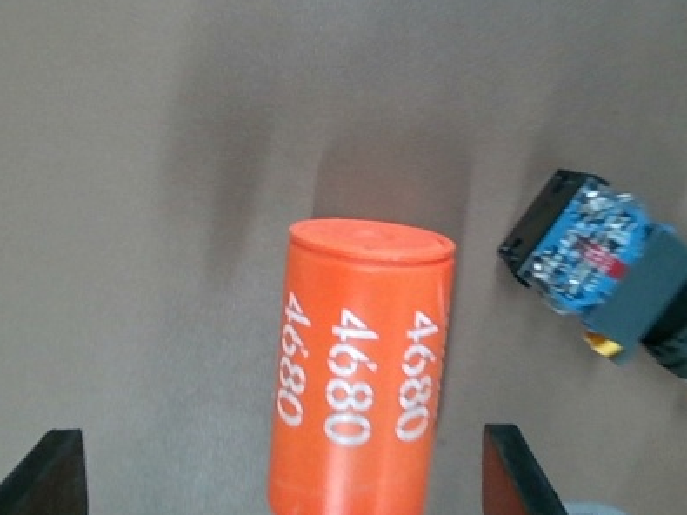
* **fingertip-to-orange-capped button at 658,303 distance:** 0.10 m
